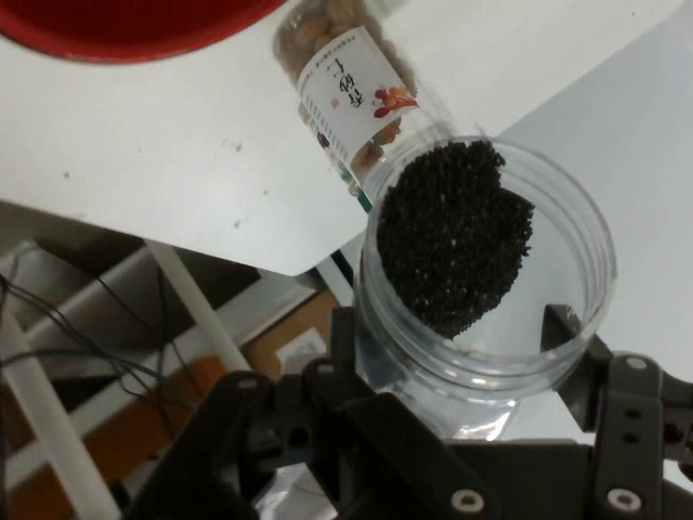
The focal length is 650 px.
For pixel [603, 109] versus pixel [368, 168], closer to the camera is pixel [368, 168].
The depth of pixel [604, 169] is 41.7in.
Pixel [237, 165] has a depth from the camera of 19.5in.
The range from the camera to pixel [629, 411] is 4.8in.
From where the picture was taken, pixel [198, 122] is about 16.4in away.
